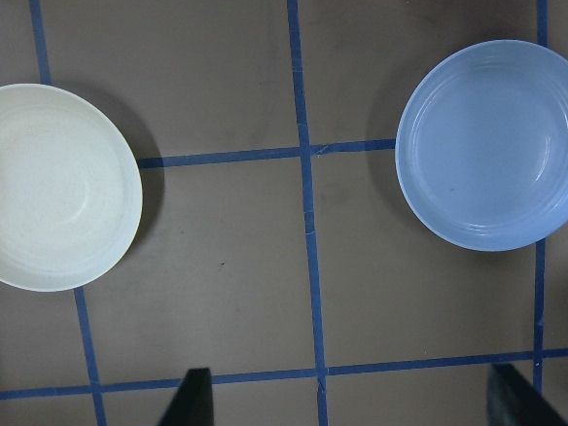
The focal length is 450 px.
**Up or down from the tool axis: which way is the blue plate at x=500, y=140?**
In the tool frame, pointing straight at the blue plate at x=500, y=140 requires the gripper to move up.

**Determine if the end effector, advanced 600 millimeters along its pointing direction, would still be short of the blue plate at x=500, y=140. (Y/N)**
N.

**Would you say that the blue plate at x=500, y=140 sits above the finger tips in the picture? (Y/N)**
Y.

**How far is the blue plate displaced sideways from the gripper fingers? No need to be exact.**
For the fingers to line up with the blue plate, the hand should shift 175 millimeters to the right.

